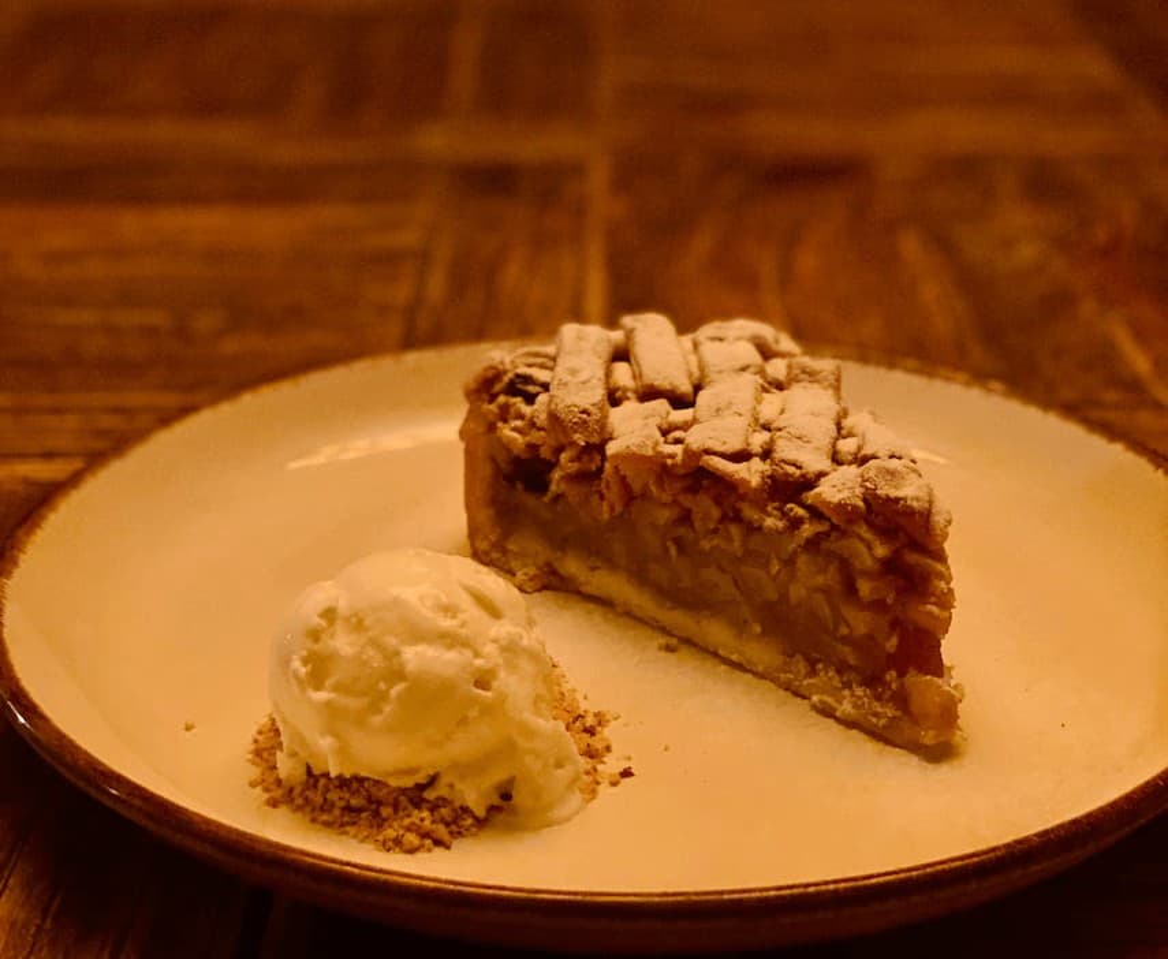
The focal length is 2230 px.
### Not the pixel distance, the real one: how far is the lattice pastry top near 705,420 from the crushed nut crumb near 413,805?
Straight line: 10.8 cm.

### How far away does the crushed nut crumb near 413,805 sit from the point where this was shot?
That's 40.5 cm.

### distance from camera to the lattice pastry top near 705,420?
Close to 46.4 cm.

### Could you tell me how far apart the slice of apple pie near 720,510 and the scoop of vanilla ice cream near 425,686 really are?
Looks like 8.7 cm.

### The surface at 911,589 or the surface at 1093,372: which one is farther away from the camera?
I think the surface at 1093,372.

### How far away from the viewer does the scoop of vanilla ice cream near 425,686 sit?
40.4 cm from the camera.

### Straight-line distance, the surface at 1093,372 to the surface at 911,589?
About 20.0 cm apart.

